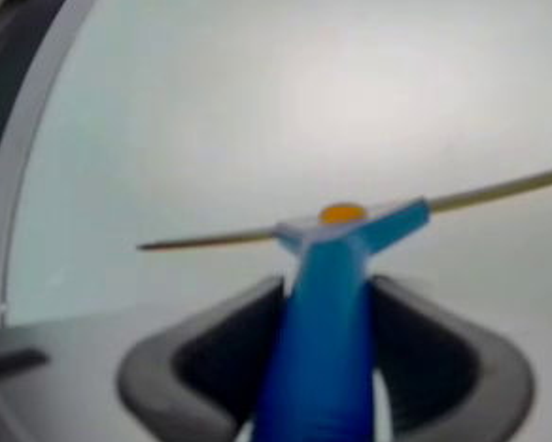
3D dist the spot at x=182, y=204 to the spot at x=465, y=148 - 0.226 metres.
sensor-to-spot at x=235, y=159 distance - 0.230 metres.
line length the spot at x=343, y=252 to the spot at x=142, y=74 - 0.338 metres.
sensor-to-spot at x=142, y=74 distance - 0.313 metres.
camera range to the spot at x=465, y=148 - 0.154 metres.
